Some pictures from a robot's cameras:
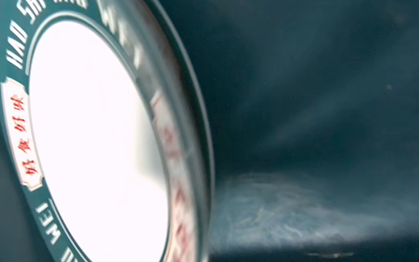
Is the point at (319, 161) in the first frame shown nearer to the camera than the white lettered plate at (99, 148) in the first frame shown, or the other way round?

The point at (319, 161) in the first frame shown

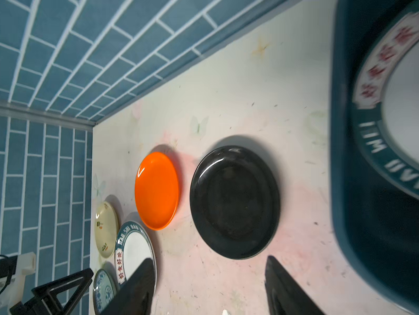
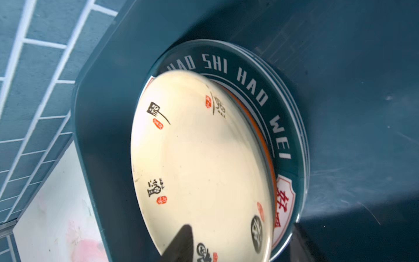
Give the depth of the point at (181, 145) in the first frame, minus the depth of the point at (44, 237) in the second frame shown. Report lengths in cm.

-46.2 cm

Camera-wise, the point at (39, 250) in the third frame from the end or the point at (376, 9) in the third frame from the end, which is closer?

The point at (376, 9) in the third frame from the end

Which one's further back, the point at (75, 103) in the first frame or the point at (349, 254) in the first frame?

The point at (75, 103) in the first frame

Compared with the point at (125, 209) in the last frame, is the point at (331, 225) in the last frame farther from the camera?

No

